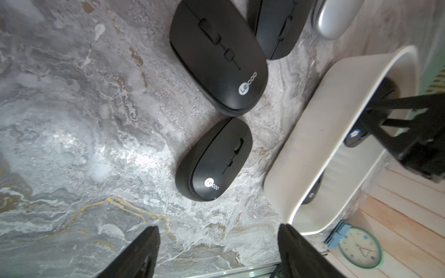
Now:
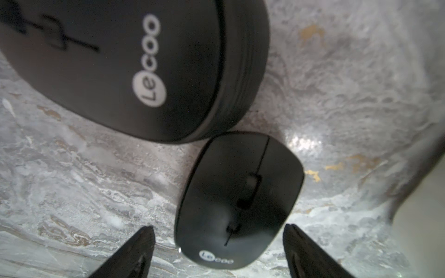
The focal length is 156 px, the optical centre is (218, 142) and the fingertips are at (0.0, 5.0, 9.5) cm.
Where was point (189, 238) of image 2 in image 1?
[203, 169]
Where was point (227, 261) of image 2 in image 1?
[216, 187]
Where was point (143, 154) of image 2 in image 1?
[180, 114]
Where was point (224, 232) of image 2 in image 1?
[224, 165]
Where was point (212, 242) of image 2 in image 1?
[216, 172]
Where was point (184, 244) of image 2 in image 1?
[198, 174]
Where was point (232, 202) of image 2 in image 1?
[232, 150]
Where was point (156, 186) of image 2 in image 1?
[172, 140]
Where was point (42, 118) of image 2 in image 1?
[124, 56]
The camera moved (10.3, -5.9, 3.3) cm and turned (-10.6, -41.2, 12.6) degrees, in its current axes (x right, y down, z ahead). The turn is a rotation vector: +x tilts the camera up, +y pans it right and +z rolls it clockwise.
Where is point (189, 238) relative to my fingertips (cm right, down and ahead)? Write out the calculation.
Same point in image 1: (203, 169)
Lens distortion: small
With the camera's turn undone = (203, 169) rotated by (10.6, 41.2, -12.6) degrees = (333, 130)
Parallax in x = 333 - 189 = 144 px
Pixels from centre = 333 - 218 = 115 px
Depth = (focal length * move right - pixels from centre * move ahead) / parallax = (156 * 10.3 - 115 * 3.3) / 144 = (1606.8 - 379.5) / 144 = 1227.3 / 144 = 8.5 cm
Right of the camera ≈ -1.6 cm
Down from the camera ≈ 4.9 cm
Offset = (right, down, depth) - fingertips = (-1.6, 4.9, 8.5) - (0.0, 5.0, 9.5) = (-1.6, -0.1, -1.0) cm
Between the fingers? yes
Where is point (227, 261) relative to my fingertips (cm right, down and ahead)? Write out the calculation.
Same point in image 1: (216, 187)
Lens distortion: small
With the camera's turn undone = (216, 187) rotated by (10.6, 41.2, -12.6) degrees = (359, 149)
Parallax in x = 359 - 227 = 132 px
Pixels from centre = 359 - 218 = 141 px
Depth = (focal length * move right - pixels from centre * move ahead) / parallax = (156 * 10.3 - 141 * 3.3) / 132 = (1606.8 - 465.3) / 132 = 1141.5 / 132 = 8.6 cm
Right of the camera ≈ 0.5 cm
Down from the camera ≈ 6.2 cm
Offset = (right, down, depth) - fingertips = (0.5, 6.2, 8.6) - (0.0, 5.0, 9.5) = (0.5, 1.2, -0.9) cm
Between the fingers? yes
